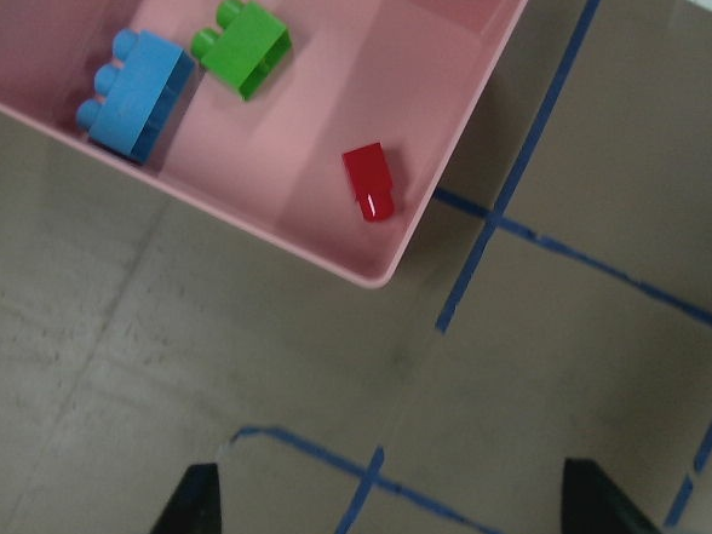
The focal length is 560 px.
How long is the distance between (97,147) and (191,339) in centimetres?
17.2

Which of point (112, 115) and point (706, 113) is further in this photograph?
point (706, 113)

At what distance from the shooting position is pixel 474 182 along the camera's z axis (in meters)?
0.467

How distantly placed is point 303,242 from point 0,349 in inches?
10.61

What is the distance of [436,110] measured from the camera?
46.8 cm

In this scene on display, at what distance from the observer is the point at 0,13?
15.12 inches

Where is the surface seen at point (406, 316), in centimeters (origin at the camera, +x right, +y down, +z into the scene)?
(4.1, 4.1, 46.4)

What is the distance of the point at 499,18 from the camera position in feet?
1.388

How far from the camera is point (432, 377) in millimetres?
463

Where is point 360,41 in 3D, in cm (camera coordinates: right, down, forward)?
(0.3, -18.7, 47.0)

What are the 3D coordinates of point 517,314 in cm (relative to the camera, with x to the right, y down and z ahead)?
(13.2, 3.9, 46.4)

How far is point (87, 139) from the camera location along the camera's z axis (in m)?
0.463

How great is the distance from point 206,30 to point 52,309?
261mm

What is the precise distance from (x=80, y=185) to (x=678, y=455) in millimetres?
542

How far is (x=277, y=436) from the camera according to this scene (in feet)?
1.519

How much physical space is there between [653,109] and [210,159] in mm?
368

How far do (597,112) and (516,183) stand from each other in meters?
0.089

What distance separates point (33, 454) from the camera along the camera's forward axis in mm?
463

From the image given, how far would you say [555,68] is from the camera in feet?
1.539

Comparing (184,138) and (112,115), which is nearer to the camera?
(112,115)

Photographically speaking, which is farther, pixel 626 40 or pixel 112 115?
pixel 626 40
